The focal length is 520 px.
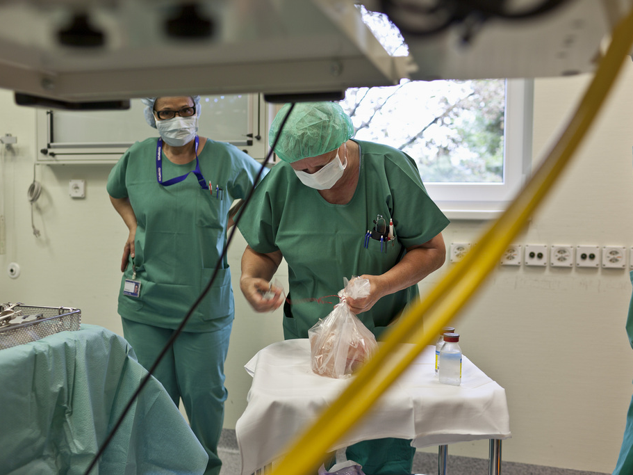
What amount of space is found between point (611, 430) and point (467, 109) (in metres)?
1.72

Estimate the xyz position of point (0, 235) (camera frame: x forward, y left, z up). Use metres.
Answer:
(3.28, 1.97, 0.01)

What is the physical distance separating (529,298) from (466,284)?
2.31 meters

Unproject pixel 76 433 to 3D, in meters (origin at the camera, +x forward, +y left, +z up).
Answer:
(1.53, 0.70, -0.57)

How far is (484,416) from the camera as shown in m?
1.26

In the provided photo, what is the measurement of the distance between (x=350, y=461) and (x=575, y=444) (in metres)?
1.53

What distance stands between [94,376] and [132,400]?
2.72ft

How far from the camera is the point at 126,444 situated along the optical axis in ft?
5.42

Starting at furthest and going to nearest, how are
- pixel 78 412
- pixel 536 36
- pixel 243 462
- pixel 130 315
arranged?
pixel 130 315 → pixel 78 412 → pixel 243 462 → pixel 536 36

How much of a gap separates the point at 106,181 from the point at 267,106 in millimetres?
1091

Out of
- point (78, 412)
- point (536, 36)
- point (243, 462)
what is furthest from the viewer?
point (78, 412)

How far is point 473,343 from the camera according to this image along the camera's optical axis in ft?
8.56

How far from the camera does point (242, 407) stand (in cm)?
294

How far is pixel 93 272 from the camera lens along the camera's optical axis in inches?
124

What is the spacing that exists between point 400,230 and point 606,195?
4.34 ft

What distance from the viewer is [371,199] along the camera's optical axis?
1.68 meters

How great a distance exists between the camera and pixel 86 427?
5.01ft

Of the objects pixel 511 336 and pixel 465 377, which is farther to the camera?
pixel 511 336

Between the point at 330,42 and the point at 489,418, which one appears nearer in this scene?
the point at 330,42

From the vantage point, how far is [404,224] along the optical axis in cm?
168

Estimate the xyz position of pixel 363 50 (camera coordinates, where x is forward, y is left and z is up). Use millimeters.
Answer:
(555, -50, 198)

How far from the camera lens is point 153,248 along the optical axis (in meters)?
2.33

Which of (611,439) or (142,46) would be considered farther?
(611,439)
